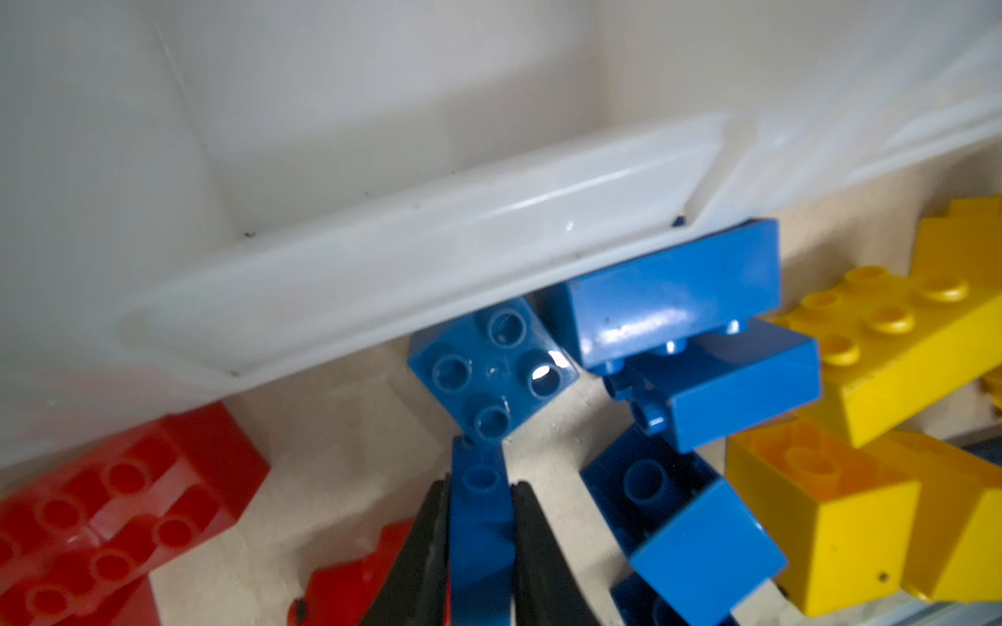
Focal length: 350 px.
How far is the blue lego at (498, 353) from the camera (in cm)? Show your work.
True span ≈ 3.1 cm
Edge pixels: (440, 402), (539, 320)
Span in pixels = √((539 - 440)² + (402 - 320)²) = 129 px
Distance = focal length × true span / span in pixels = 350 × 3.1 / 129 = 8.4 cm
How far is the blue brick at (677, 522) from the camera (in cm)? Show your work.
True span ≈ 3.1 cm
Edge pixels: (631, 564), (725, 481)
Span in pixels = √((725 - 631)² + (564 - 481)²) = 125 px
Distance = focal length × true span / span in pixels = 350 × 3.1 / 125 = 8.7 cm
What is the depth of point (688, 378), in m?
0.084
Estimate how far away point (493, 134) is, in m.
0.090
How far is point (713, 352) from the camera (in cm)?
8.8
